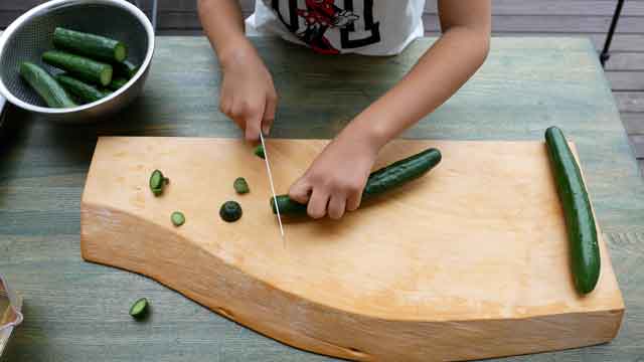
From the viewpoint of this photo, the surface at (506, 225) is 98.5 centimeters away.
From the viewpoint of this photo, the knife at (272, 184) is 101.2 centimeters away.
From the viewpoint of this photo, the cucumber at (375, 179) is 99.5 centimeters away.
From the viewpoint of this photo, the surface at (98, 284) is 98.2 centimeters away.
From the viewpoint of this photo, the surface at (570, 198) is 98.4 centimeters away.
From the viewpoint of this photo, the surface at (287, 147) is 104.8 centimeters away.
